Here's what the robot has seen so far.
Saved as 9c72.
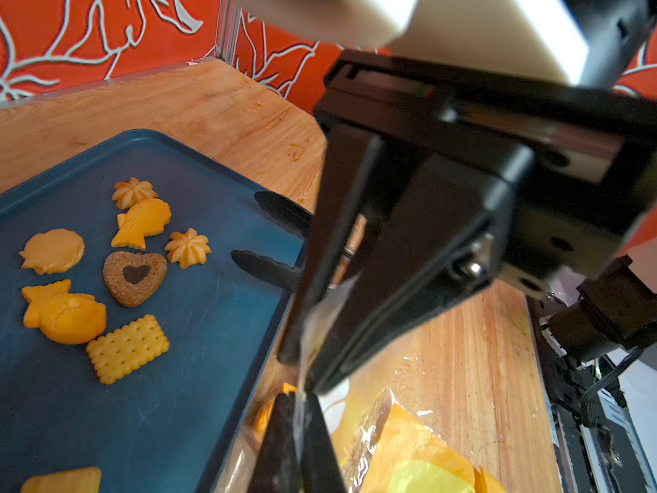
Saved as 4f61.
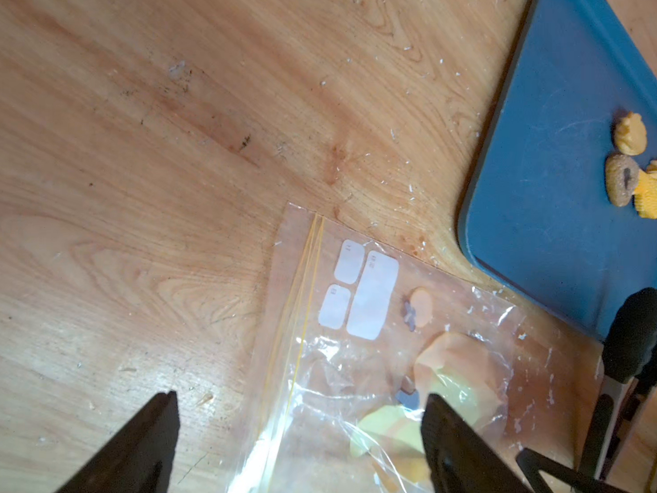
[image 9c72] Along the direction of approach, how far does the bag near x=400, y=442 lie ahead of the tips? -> The bag near x=400, y=442 is 9.1 cm ahead.
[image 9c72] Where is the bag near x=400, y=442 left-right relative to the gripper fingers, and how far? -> Roughly 8.4 cm to the right for the bag near x=400, y=442.
